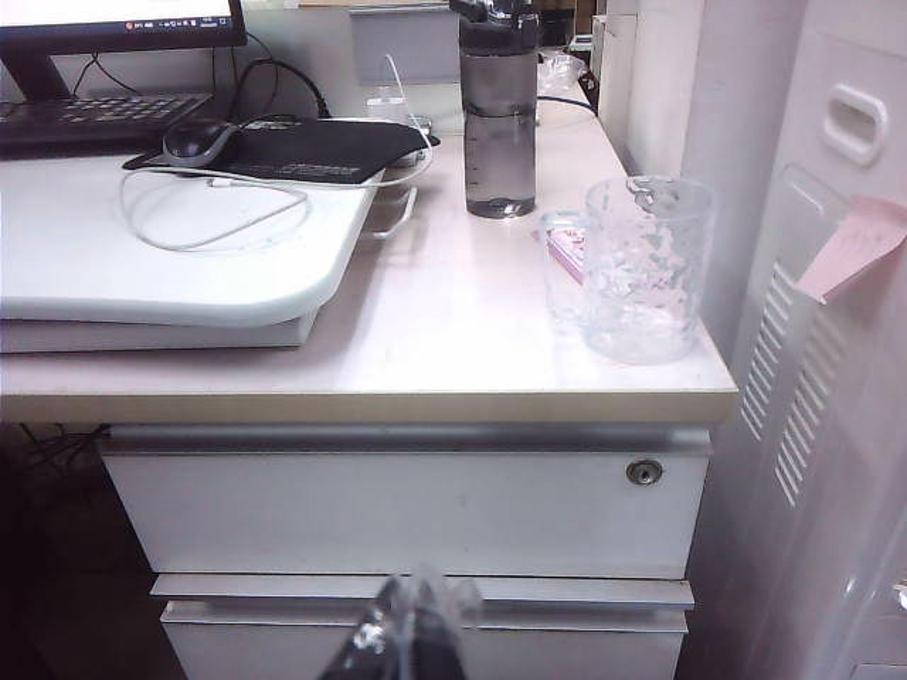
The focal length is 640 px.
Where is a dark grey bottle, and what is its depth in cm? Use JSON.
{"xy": [499, 121], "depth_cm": 59.1}
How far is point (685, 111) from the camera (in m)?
0.601
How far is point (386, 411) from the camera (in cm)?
40.7
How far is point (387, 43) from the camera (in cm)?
84.8
